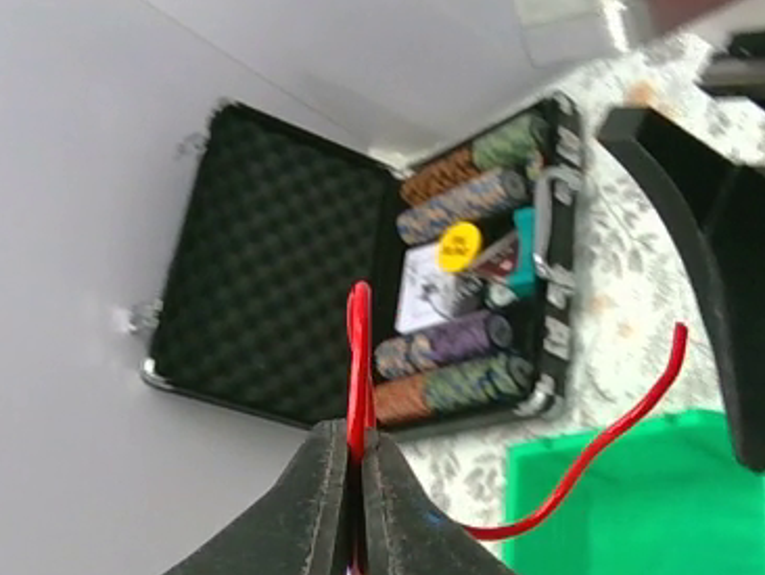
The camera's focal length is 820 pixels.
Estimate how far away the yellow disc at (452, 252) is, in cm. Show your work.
True size ≈ 4.9 cm
Edge pixels: (439, 266), (476, 229)
Apparent size = √((476 - 439)² + (266 - 229)²) = 52 px
Distance from the camera = focal length · true size / apparent size = 820 · 4.9 / 52 = 77.3 cm
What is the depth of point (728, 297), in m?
0.239
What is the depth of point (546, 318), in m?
0.635
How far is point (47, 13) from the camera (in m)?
0.759
